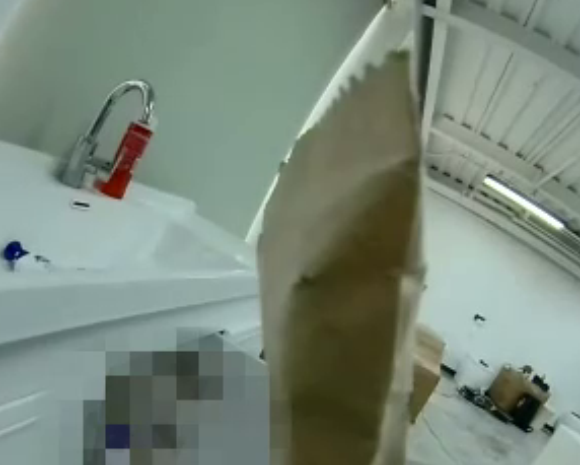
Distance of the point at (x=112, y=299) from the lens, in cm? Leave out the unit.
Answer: 31.2
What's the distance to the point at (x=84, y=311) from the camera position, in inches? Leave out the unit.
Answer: 11.0
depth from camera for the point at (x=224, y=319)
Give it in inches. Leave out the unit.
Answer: 25.0
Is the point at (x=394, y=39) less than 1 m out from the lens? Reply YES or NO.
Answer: NO.
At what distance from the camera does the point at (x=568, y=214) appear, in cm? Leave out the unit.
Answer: 298.7
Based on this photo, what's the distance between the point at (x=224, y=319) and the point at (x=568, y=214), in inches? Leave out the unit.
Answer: 171.2
